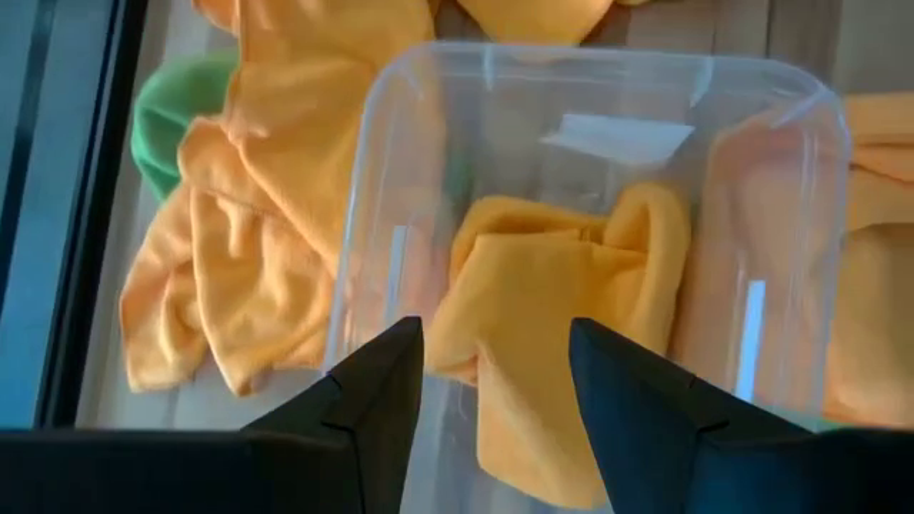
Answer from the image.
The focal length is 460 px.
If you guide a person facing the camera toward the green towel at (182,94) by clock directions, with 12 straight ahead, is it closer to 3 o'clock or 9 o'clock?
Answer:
3 o'clock
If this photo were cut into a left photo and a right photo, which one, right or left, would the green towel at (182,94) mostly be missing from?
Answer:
right
